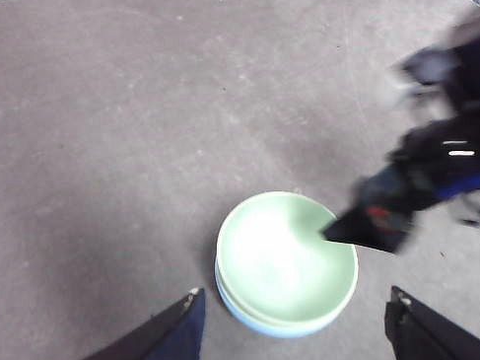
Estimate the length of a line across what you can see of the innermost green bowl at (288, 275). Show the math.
Actual size ≈ 14.4 cm
Opposite edges: (217, 257), (356, 257)
Apparent size = 356 - 217 = 139 px
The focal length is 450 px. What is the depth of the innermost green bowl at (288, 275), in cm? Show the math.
Depth = focal length * actual size / apparent size = 450 * 14.4 / 139 = 46.6 cm
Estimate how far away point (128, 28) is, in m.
0.68
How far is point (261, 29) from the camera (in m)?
0.75
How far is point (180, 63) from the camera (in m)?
0.66
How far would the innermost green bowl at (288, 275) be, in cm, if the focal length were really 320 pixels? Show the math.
Depth = focal length * actual size / apparent size = 320 * 14.4 / 139 = 33.2 cm
